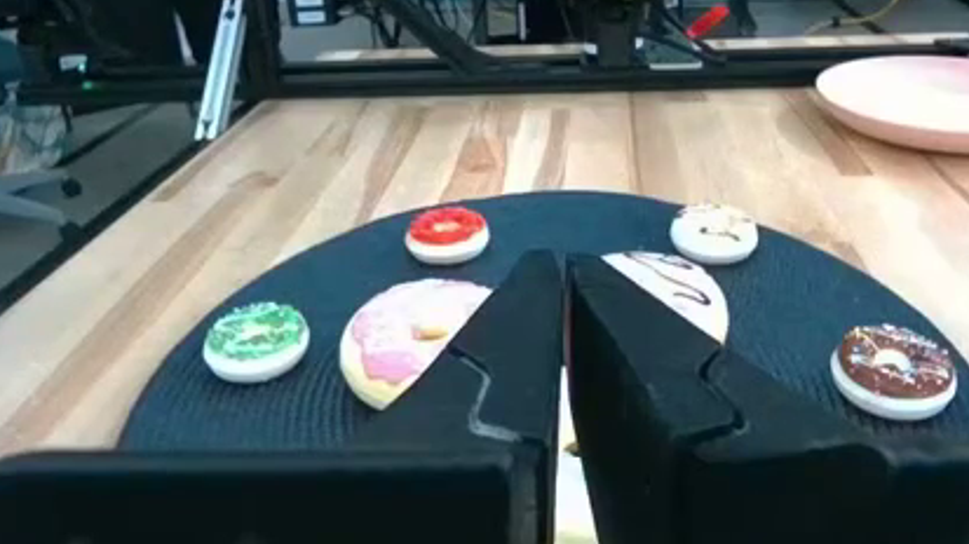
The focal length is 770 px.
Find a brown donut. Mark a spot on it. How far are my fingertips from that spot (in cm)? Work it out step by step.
Where the fingertips would meet: at (572, 293), depth ≈ 10.9 cm
Brown donut: at (897, 364), depth ≈ 32.4 cm
Ahead = object depth - fingertip depth = 32.4 - 10.9 = 21.5 cm
Right of the fingertips ≈ 16.0 cm
Down from the fingertips ≈ 6.8 cm
Straight-line distance = √(ahead² + right² + down²) = √(21.5² + 16.0² + 6.8²) = 27.6 cm
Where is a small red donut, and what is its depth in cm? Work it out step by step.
Location: (444, 226)
Opposite edges: (409, 226), (484, 226)
Apparent size = 484 - 409 = 75 px
Real size ≈ 4.6 cm
Depth = focal length · real size / apparent size = 770 · 4.6 / 75 = 47.2 cm
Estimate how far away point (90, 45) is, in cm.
82.1
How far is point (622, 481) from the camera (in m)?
0.07
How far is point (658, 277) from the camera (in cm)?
37.6
